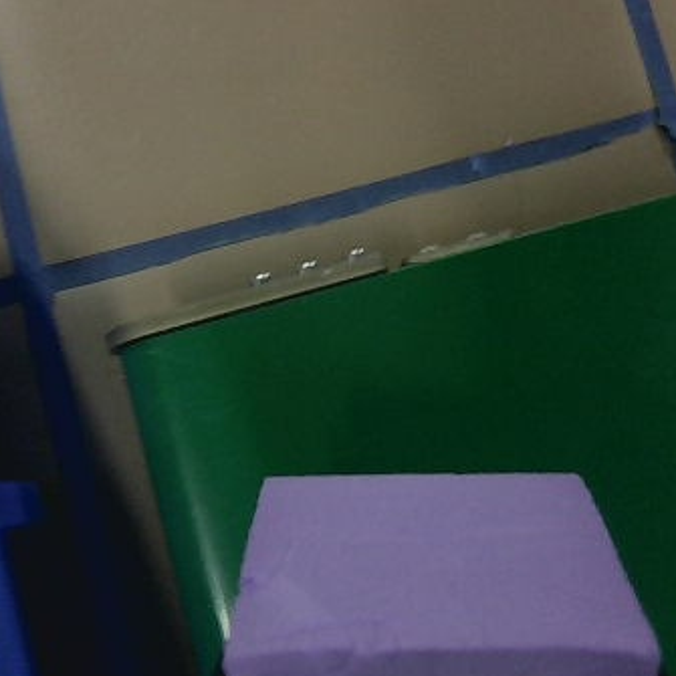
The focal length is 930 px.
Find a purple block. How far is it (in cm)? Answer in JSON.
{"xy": [440, 662], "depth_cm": 12.2}
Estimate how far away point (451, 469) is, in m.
0.258
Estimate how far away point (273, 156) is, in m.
0.341
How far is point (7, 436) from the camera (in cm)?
31.9
